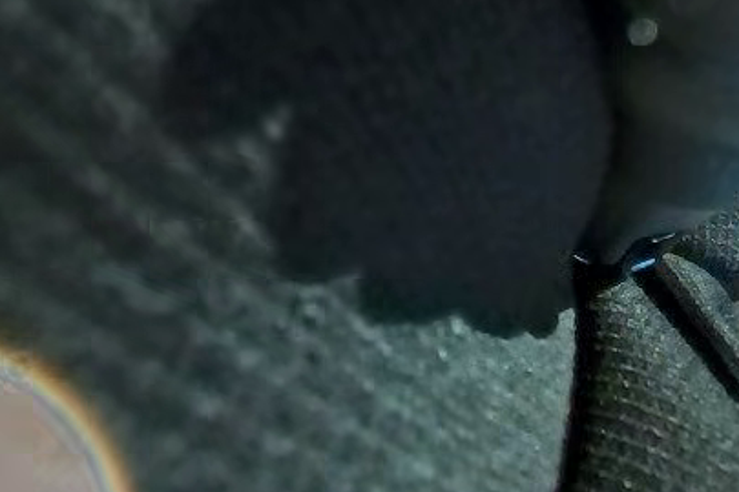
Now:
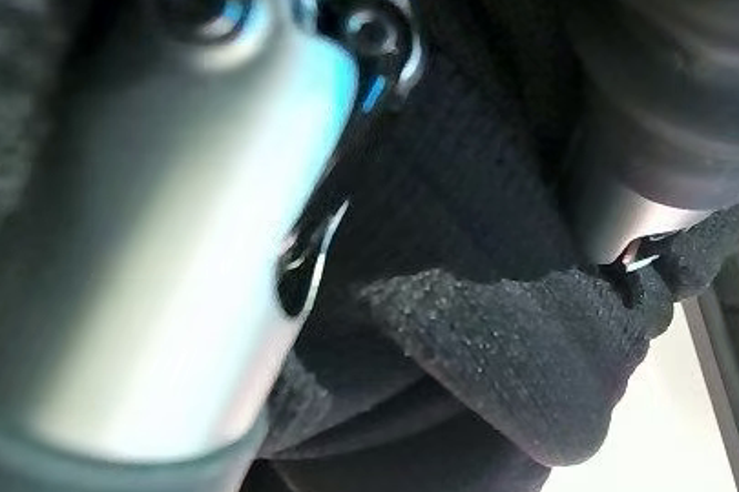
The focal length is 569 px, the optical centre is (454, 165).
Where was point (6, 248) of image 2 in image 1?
out of view
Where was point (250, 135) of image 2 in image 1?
out of view
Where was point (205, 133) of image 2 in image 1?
out of view
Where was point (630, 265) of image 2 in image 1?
on the gripper
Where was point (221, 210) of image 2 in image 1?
out of view
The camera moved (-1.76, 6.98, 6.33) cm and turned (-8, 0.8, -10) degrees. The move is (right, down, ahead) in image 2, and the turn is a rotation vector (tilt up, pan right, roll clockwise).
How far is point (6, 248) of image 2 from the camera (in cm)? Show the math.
Same point in image 1: out of view, so can't triangulate
Depth by eye ~ 5.1 cm
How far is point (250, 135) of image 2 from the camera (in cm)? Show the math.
Same point in image 1: out of view, so can't triangulate
Depth by eye ~ 5.4 cm
